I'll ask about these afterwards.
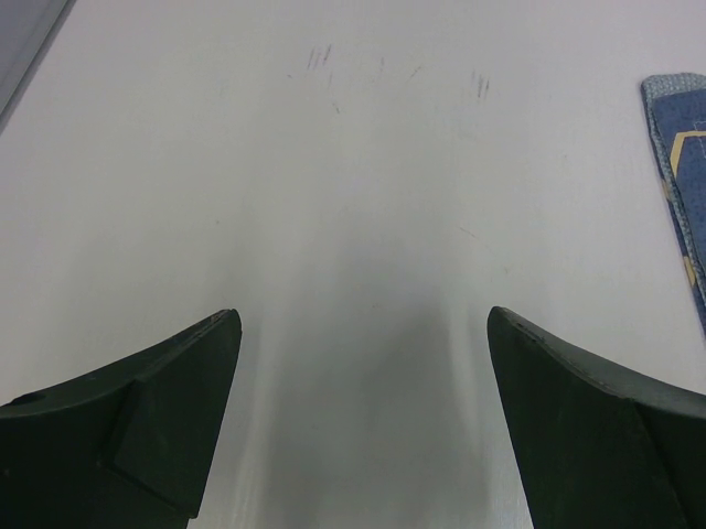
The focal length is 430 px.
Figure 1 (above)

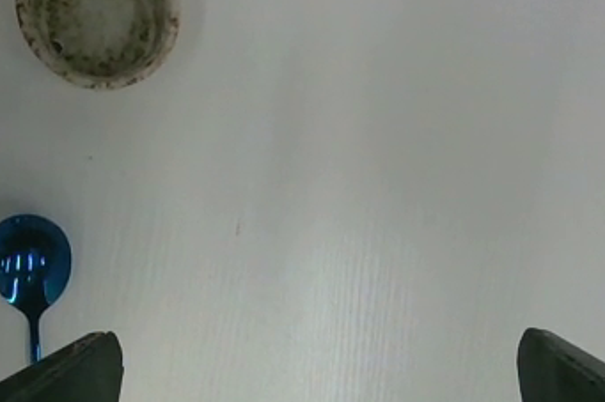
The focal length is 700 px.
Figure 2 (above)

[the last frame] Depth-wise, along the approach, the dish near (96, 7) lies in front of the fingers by 9.3 in.
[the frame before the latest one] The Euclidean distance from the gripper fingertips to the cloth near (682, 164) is 6.9 in.
